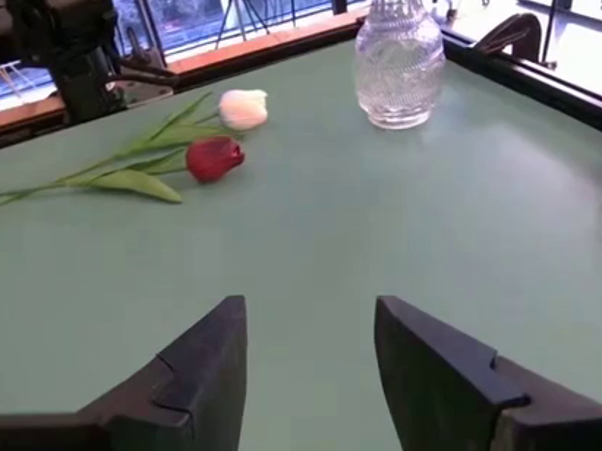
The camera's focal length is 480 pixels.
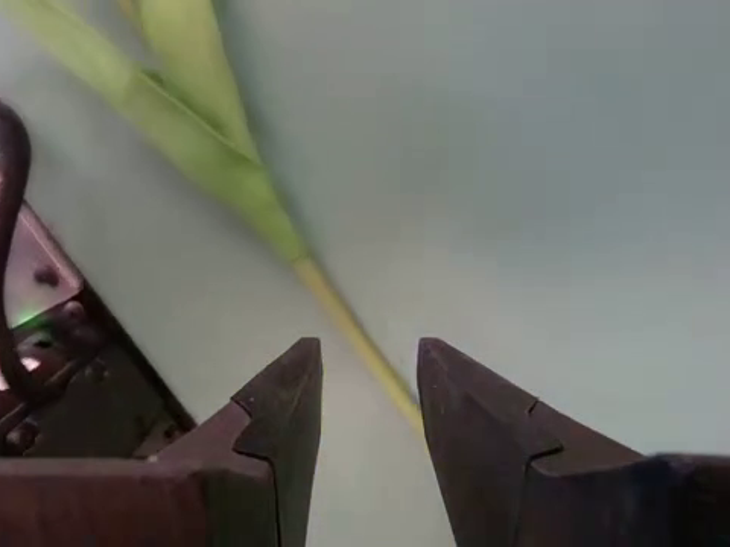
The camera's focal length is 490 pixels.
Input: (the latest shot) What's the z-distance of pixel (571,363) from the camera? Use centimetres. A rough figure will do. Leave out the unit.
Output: 14
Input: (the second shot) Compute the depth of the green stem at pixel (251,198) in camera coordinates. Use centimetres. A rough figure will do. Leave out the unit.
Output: 13
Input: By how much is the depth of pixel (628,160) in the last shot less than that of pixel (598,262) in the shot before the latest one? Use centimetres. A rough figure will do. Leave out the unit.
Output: 15
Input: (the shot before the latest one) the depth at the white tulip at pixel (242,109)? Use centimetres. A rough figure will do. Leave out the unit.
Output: 43
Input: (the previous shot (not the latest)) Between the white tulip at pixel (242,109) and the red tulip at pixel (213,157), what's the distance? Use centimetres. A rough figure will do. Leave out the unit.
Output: 8
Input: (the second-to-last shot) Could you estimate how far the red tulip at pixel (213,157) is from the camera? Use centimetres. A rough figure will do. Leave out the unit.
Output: 37
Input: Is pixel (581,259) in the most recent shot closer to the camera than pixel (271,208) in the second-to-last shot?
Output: yep
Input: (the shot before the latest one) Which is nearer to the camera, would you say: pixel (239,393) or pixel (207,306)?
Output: pixel (239,393)
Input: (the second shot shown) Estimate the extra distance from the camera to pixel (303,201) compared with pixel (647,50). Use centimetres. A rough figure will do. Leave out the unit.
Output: 3
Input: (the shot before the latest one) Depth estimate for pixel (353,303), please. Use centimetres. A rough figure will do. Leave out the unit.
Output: 26
